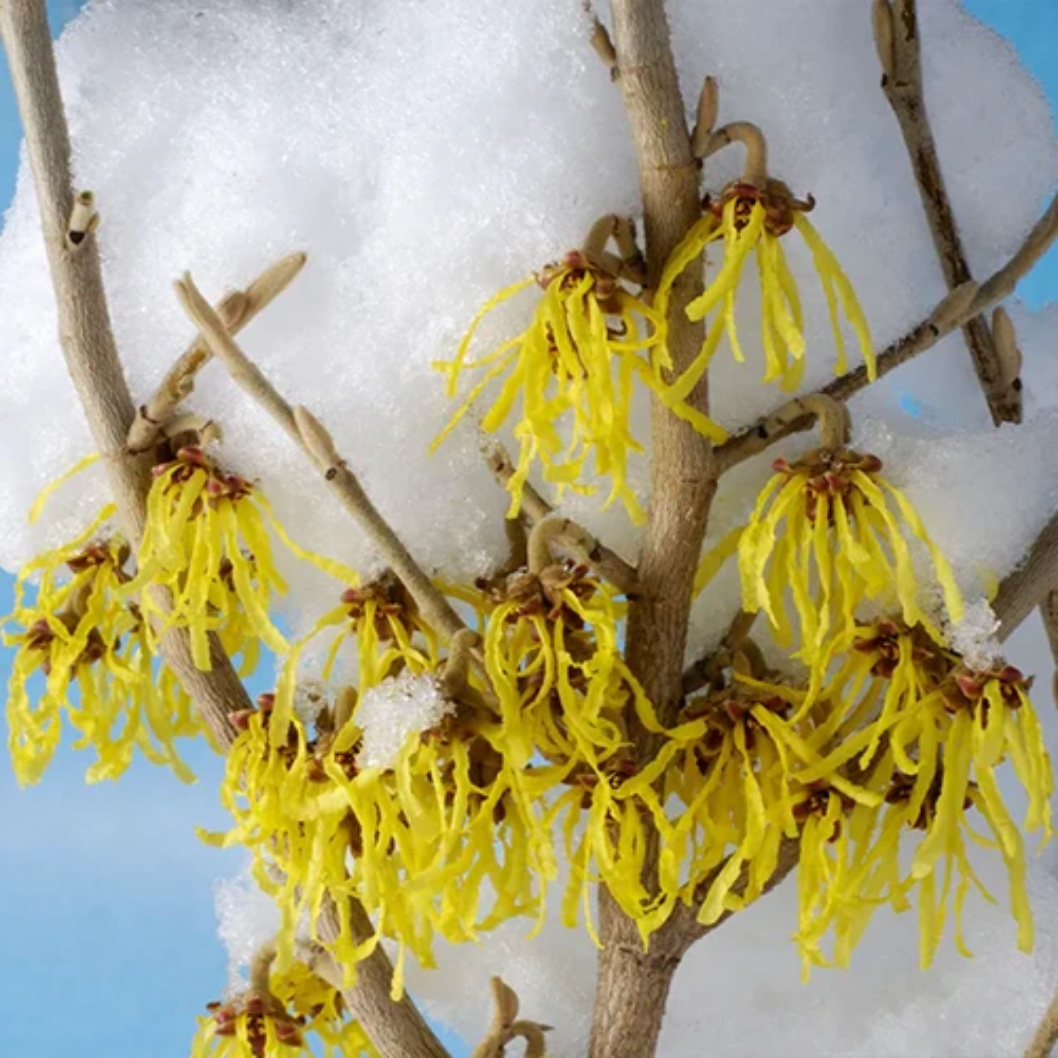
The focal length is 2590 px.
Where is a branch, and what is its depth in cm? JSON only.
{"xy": [320, 460], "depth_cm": 26.3}
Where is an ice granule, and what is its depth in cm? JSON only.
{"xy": [398, 716], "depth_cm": 26.3}
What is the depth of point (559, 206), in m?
0.279
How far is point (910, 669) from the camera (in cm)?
26.7
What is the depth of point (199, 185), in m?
0.297
